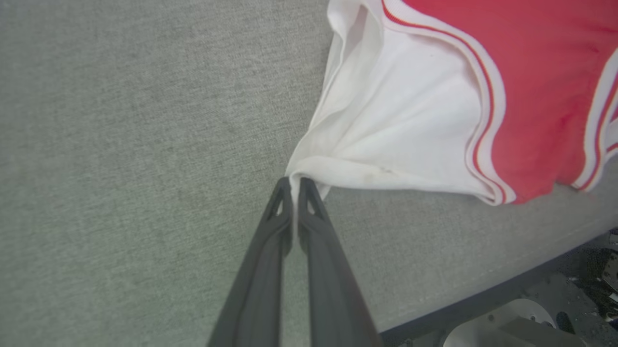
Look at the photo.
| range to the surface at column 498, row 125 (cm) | 12.3 |
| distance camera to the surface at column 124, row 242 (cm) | 11.4 |
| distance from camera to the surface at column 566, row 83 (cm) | 12.6 |
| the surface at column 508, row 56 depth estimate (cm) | 12.7 |
